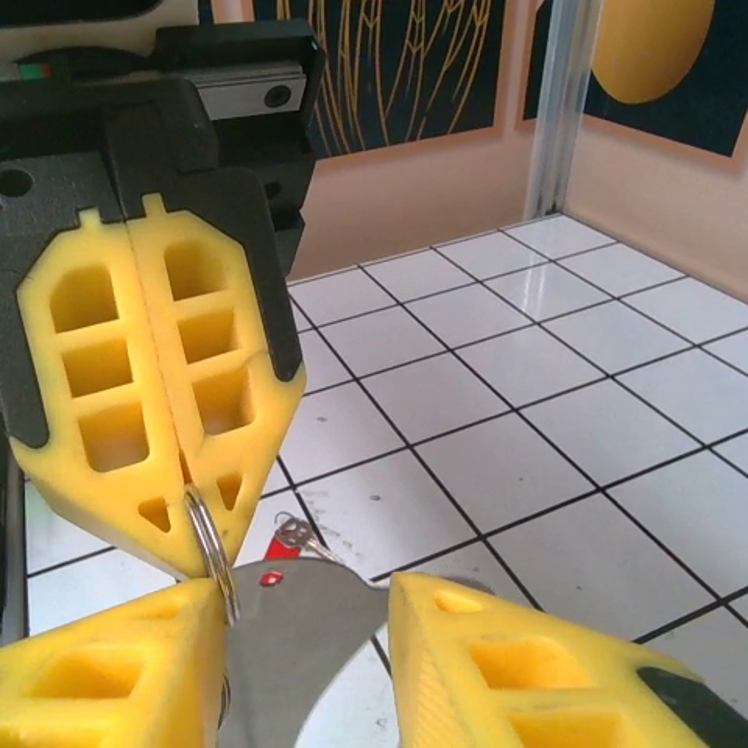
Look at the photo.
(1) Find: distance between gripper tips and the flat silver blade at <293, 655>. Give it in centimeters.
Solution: 30 centimeters.
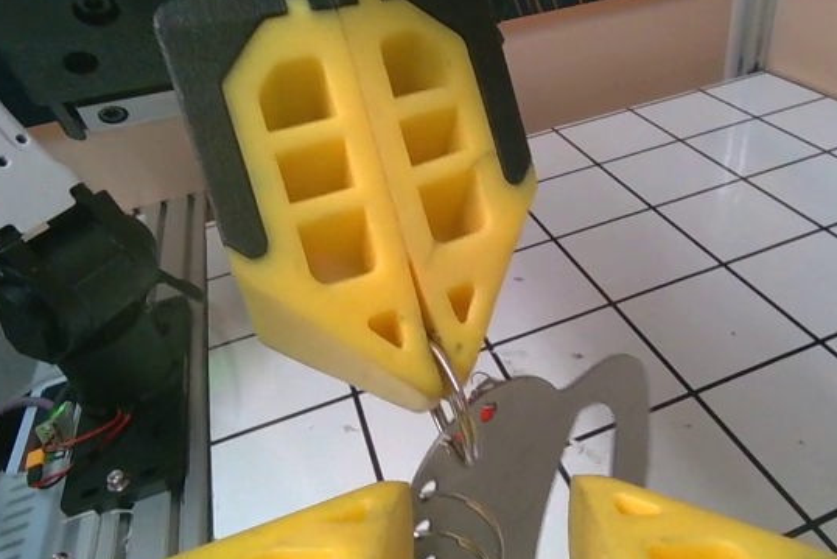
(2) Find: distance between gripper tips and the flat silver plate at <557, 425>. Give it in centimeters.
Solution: 3 centimeters.
